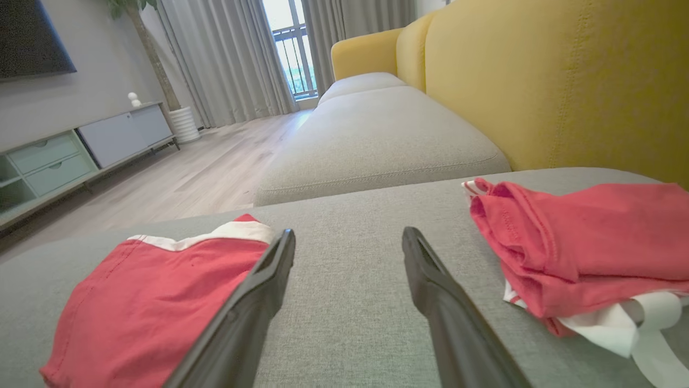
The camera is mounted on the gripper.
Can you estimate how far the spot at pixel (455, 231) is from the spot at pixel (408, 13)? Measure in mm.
3554 mm.
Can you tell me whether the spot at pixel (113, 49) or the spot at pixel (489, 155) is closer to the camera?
The spot at pixel (489, 155).
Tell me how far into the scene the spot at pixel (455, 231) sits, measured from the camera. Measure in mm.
259 mm.
